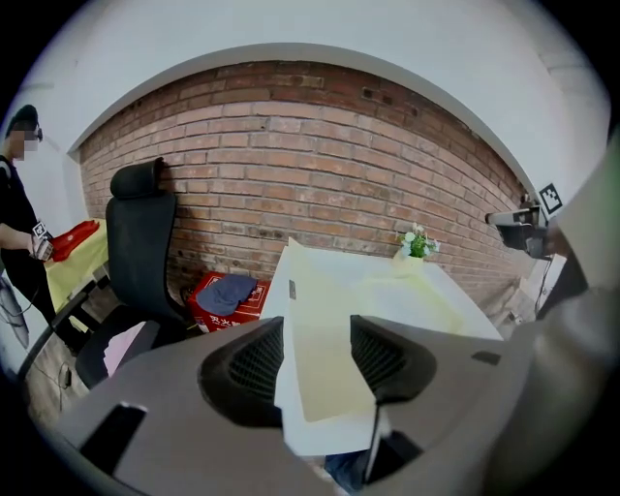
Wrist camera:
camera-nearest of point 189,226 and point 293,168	point 293,168
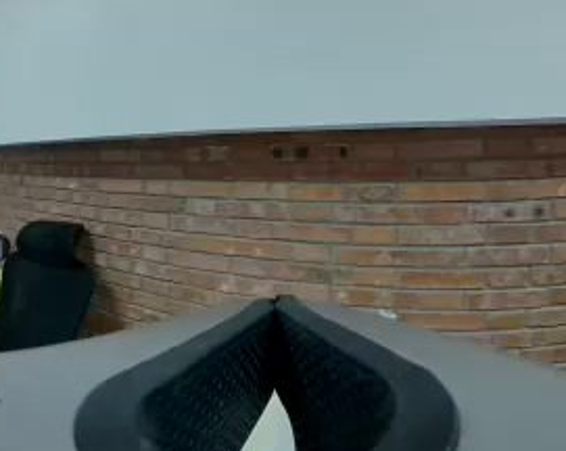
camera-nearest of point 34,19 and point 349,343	point 349,343
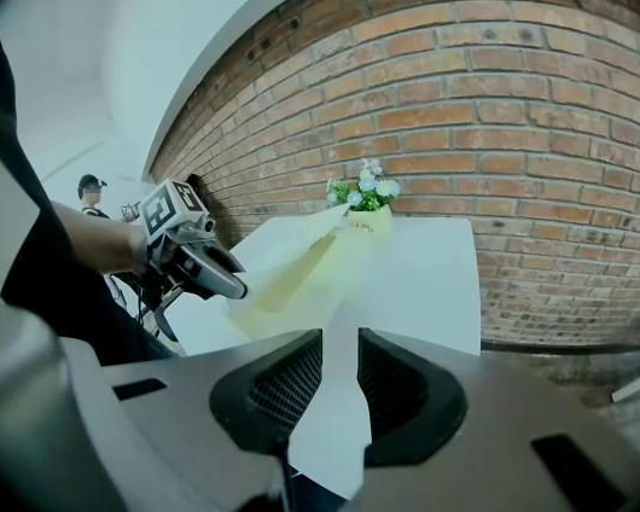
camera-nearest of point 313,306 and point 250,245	point 313,306
